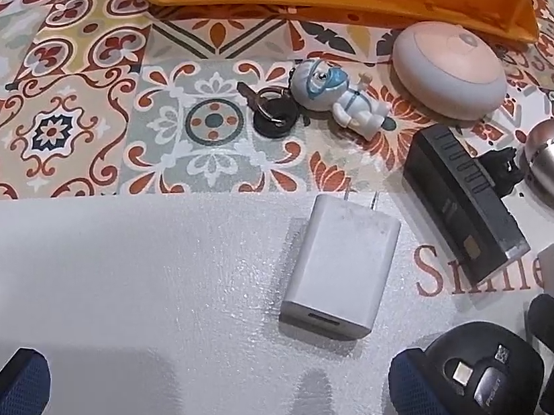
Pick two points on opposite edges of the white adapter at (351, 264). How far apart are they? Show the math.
Real size ≈ 3.5 cm
Opposite edges: (300, 248), (387, 276)
Apparent size = sqrt((387 - 300)^2 + (276 - 248)^2) = 91 px
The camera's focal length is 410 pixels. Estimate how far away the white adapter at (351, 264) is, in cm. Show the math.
Depth = focal length * real size / apparent size = 410 * 3.5 / 91 = 15.8 cm
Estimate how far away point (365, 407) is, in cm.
14.4
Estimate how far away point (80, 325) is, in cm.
16.8
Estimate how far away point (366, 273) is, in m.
0.146
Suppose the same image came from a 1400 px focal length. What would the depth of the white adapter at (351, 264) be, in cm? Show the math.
Depth = focal length * real size / apparent size = 1400 * 3.5 / 91 = 53.8 cm
